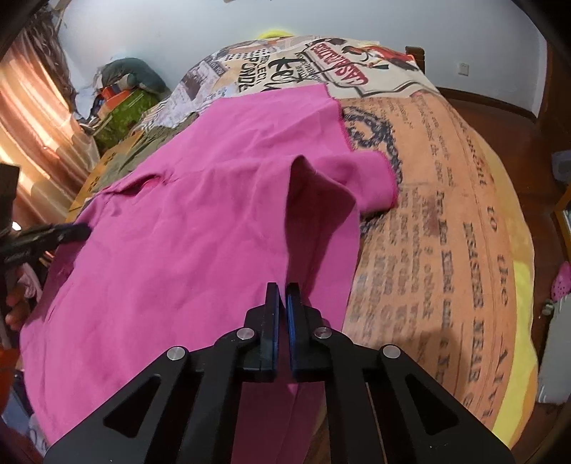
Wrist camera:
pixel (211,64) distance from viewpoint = 48.3 centimeters
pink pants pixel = (185,221)
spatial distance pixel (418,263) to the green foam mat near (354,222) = not in the image
